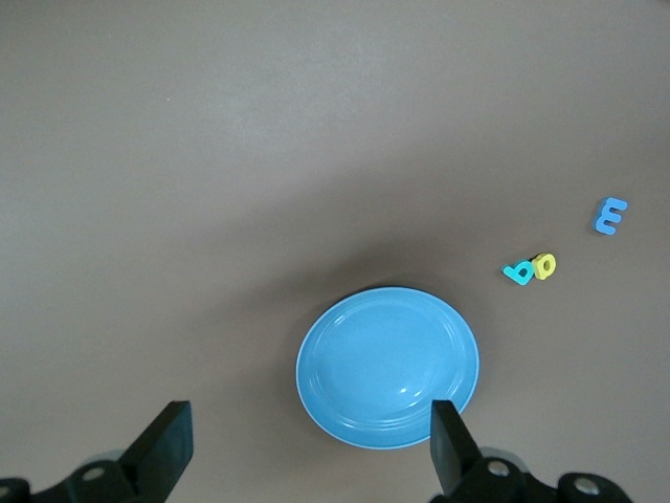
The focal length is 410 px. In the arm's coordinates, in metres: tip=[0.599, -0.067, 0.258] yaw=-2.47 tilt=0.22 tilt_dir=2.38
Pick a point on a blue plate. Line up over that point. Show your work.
Blue plate: at (392, 350)
Where the gripper would land: (320, 240)
Gap right in the image: about 0.076 m
Gap up in the image: about -0.127 m
Image right, in the arm's axes = (cos(yaw), sin(yaw)) = (cos(-2.47), sin(-2.47)) = (-0.783, -0.622)
Image up, in the arm's axes = (-sin(yaw), cos(yaw)) = (0.622, -0.783)
Move = gap right * image right + gap up * image up = 0.076 * (-0.783, -0.622) + (-0.127) * (0.622, -0.783) = (-0.139, 0.052) m
Goal = tip + move = (0.599, -0.067) + (-0.139, 0.052) = (0.460, -0.015) m
Length of the move = sqrt((-0.139)^2 + 0.052^2) = 0.148 m
Lined up before the move (within 0.02 m)? 0.148 >= 0.02, so no
